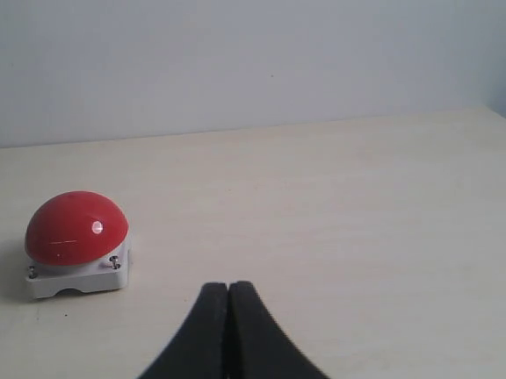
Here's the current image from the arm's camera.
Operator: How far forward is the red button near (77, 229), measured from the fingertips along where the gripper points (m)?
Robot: To be level with the red button near (77, 229), the gripper must still advance 0.228 metres.
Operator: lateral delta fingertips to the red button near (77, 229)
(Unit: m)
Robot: The side-to-side move that centers the gripper on the red button near (77, 229) is 0.120 metres to the left.
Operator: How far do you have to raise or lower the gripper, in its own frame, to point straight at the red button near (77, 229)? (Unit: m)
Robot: In the gripper's frame, the vertical correction needed to align with the red button near (77, 229) is 0.079 metres down.
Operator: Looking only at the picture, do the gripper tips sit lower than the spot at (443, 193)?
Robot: Yes.
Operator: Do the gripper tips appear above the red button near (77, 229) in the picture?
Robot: No.
